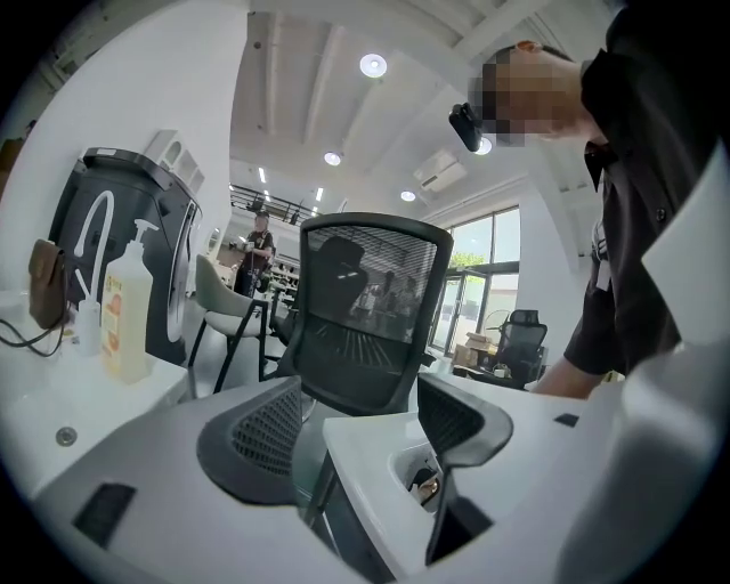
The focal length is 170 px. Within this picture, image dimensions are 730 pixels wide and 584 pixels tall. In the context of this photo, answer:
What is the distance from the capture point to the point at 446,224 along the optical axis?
18.366 ft

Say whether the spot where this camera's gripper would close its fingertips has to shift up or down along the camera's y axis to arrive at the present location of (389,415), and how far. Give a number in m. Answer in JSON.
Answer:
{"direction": "down", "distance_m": 0.277}

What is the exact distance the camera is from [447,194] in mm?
4974

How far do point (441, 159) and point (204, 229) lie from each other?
5.744 meters

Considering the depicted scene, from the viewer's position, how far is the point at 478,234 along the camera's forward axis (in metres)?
4.566

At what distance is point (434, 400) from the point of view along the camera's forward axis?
88 millimetres

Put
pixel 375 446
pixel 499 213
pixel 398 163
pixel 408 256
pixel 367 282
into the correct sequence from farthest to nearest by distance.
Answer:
pixel 398 163 > pixel 499 213 > pixel 367 282 > pixel 408 256 > pixel 375 446

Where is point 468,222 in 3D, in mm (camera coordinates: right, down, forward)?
(3643, -2345, 5006)

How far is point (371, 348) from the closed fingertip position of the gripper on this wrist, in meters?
0.428

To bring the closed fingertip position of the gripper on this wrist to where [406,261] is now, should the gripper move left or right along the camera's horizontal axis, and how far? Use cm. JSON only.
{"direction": "right", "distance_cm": 11.2}

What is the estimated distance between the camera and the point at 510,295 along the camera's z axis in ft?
10.884

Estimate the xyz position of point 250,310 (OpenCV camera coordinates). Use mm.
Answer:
(-579, 97, 822)

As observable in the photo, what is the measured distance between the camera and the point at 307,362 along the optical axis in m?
0.570

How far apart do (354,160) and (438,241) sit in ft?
21.808

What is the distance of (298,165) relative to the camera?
5.224 metres

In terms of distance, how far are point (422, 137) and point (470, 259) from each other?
3750mm

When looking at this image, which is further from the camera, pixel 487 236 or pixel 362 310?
pixel 487 236

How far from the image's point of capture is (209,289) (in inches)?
27.94

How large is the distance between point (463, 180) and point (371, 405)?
621.3 cm

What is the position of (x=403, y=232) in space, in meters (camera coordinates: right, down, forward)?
(0.107, -0.149, 0.404)

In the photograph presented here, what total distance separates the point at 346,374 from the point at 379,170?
6.630 metres

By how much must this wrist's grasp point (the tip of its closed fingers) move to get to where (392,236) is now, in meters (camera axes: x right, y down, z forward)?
(0.076, -0.196, 0.312)

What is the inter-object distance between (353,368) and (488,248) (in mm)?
5368

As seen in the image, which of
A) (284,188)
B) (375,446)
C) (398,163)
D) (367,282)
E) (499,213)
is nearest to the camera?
(375,446)

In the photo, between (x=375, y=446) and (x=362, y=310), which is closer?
(x=375, y=446)

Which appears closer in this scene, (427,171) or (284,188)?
(427,171)

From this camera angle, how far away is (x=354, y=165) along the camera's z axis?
17.834 ft
